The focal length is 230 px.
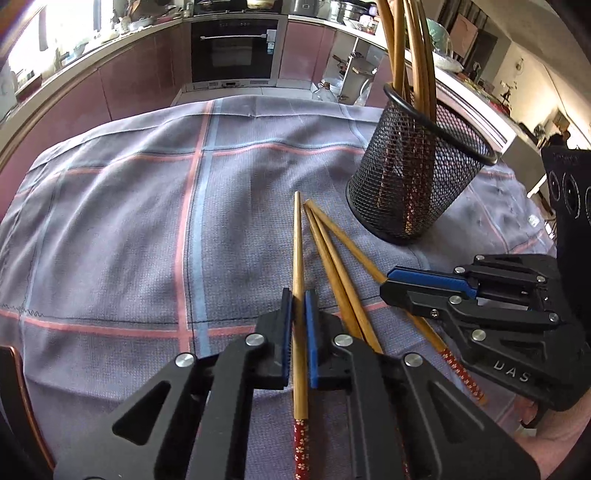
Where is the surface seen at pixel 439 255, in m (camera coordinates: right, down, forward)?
(0.122, 0.014, 0.167)

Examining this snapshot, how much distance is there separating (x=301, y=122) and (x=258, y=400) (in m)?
0.252

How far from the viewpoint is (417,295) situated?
11.3cm

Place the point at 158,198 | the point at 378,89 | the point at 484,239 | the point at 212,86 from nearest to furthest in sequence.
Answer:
the point at 158,198, the point at 484,239, the point at 378,89, the point at 212,86

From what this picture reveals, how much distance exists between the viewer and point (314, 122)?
9.11 inches

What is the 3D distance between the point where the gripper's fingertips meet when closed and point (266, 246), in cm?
3.8

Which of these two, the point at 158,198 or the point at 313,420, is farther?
the point at 158,198

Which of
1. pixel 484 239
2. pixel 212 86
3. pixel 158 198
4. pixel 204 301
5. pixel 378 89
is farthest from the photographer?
pixel 212 86

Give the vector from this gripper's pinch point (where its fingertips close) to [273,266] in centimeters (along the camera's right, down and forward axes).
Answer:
(-1.4, -1.8, 0.8)

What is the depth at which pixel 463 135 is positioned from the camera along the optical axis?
5.10 inches

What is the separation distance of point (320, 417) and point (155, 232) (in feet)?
0.504

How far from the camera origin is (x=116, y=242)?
122mm

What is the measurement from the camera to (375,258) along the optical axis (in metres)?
0.155

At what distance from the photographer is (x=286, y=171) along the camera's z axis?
184 mm

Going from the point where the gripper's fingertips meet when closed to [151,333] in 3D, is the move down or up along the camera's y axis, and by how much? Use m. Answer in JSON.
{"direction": "down", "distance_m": 0.019}

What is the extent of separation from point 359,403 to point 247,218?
12.9 centimetres

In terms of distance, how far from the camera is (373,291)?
141 millimetres

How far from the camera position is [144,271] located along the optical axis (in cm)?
11.8

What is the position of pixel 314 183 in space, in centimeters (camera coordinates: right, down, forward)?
(1.4, -4.5, 18.2)

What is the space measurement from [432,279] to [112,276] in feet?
0.658

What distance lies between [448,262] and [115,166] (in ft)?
1.028

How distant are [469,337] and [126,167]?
0.265m

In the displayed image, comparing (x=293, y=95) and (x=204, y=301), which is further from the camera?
(x=293, y=95)

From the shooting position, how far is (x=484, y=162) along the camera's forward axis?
8.8 cm

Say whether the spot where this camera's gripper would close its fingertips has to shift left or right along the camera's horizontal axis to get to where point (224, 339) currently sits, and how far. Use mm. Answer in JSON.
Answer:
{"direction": "left", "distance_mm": 39}

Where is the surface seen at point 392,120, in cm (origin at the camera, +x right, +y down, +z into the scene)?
(5.7, -7.1, 11.4)
